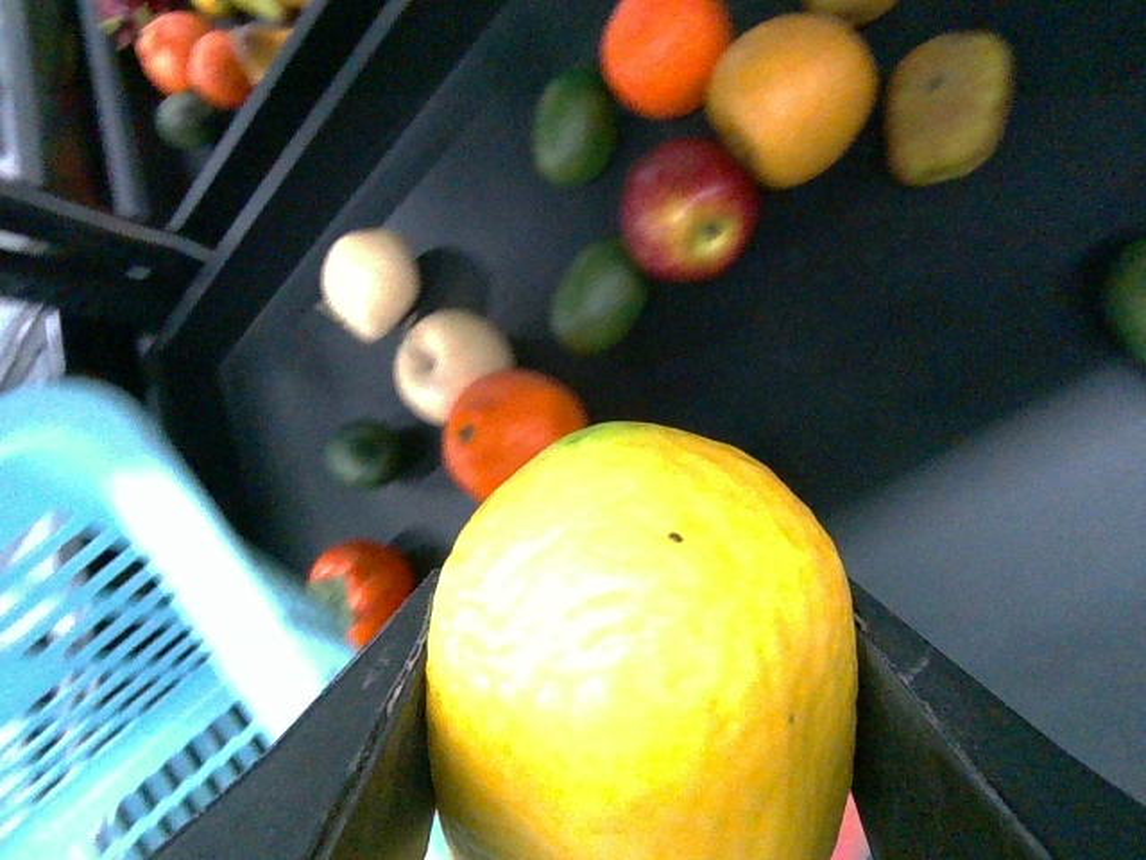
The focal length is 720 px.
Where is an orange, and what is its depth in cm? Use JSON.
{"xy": [794, 88], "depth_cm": 38.2}
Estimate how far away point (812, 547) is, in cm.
8.0
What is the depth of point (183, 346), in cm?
82.1
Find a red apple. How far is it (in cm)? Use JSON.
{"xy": [690, 201], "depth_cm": 41.7}
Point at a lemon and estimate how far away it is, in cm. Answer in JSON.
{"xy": [641, 644], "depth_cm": 6.8}
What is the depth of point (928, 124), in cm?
36.3
